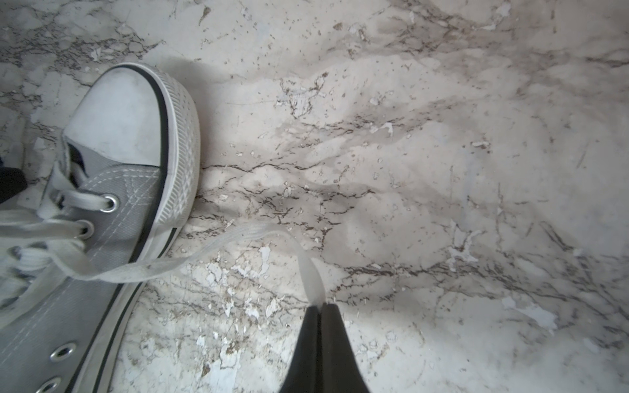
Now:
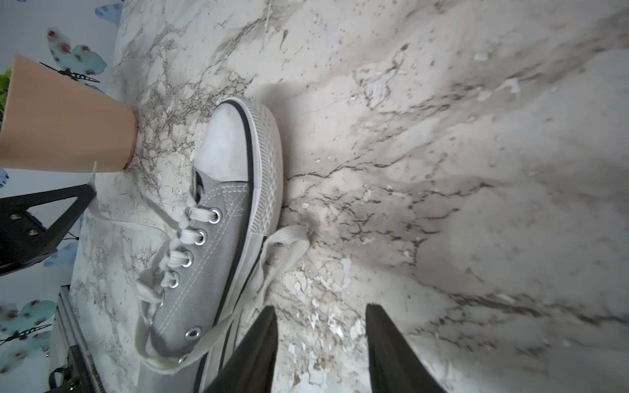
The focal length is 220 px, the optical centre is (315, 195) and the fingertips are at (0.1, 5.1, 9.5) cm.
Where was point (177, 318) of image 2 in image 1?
[36, 337]
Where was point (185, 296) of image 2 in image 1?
[52, 306]
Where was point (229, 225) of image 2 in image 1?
[130, 215]
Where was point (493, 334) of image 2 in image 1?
[368, 291]
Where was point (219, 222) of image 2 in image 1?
[115, 211]
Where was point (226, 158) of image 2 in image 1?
[131, 136]
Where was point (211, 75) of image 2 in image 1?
[82, 13]
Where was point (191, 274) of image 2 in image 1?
[63, 276]
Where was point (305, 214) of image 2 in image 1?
[224, 206]
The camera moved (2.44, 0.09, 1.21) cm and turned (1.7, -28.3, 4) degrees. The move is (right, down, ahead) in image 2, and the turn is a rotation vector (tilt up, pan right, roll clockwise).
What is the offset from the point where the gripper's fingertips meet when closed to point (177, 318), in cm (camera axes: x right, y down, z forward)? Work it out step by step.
Same point in image 1: (36, 337)
Lens distortion: small
With the camera's turn undone = (36, 337) rotated by (-1.7, 28.3, -4) degrees = (224, 309)
Disparity in x = 224 - 177 = 47 px
Pixels from centre = 224 - 315 = -91 px
Depth = (focal length * move right - pixels from centre * move ahead) / disparity = (220 * 2.44 - (-91) * 1.21) / 47 = (536.8 - (-110.11)) / 47 = 646.91 / 47 = 13.8 cm
Right of the camera: about -8.7 cm
Down from the camera: about 7.2 cm
From the fingertips = (right, down, depth) - fingertips = (-8.7, 7.2, 13.8) - (0.1, 5.1, 9.5) = (-8.8, 2.1, 4.3) cm
If I closed now, would that point be between the fingertips? no
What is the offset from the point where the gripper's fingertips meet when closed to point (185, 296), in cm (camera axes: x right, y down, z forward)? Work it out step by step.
Same point in image 1: (52, 306)
Lens distortion: small
With the camera's turn undone = (52, 306) rotated by (-1.7, 28.3, -4) degrees = (231, 288)
Disparity in x = 231 - 185 = 46 px
Pixels from centre = 231 - 315 = -84 px
Depth = (focal length * move right - pixels from centre * move ahead) / disparity = (220 * 2.44 - (-84) * 1.21) / 46 = (536.8 - (-101.64)) / 46 = 638.44 / 46 = 13.9 cm
Right of the camera: about -8.3 cm
Down from the camera: about 6.0 cm
From the fingertips = (right, down, depth) - fingertips = (-8.3, 6.0, 13.9) - (0.1, 5.1, 9.5) = (-8.4, 0.9, 4.4) cm
If I closed now, would that point be between the fingertips? no
